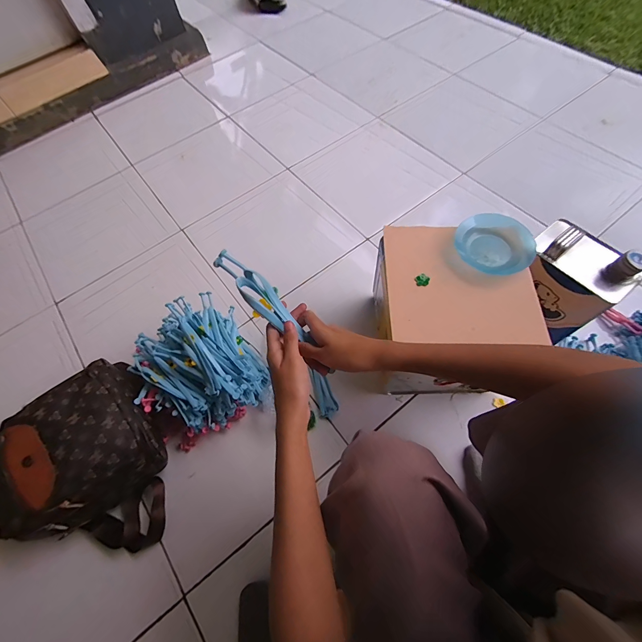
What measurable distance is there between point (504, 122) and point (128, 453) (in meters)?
1.457

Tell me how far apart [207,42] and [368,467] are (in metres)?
1.766

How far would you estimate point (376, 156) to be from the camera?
1.131m

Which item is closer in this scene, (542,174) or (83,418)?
(83,418)

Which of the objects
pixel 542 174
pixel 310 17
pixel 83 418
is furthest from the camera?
pixel 310 17

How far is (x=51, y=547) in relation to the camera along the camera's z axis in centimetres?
57.7

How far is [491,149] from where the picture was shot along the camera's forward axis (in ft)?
3.950

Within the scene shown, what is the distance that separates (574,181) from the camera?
3.465ft

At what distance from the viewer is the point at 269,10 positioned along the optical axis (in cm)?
147.1

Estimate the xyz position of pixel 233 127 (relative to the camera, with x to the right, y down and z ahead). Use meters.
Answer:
(-0.315, -0.700, 1.153)

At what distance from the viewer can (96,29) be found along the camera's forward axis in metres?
1.125

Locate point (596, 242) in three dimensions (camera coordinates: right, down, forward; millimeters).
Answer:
(480, -136, 556)

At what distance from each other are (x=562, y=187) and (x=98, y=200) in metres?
1.598

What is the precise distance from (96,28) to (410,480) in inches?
66.29

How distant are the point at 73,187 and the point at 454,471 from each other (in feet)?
4.732

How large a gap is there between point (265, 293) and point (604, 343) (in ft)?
2.565

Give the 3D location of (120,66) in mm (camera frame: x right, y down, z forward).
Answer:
(-762, -965, 1210)

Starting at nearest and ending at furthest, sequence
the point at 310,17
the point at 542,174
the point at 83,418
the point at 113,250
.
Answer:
the point at 83,418, the point at 113,250, the point at 542,174, the point at 310,17

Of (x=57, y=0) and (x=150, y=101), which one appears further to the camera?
(x=150, y=101)

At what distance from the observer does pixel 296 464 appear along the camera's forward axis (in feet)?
1.066

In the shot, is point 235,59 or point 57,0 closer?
point 57,0

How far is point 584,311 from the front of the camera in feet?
1.794

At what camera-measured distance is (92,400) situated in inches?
23.54
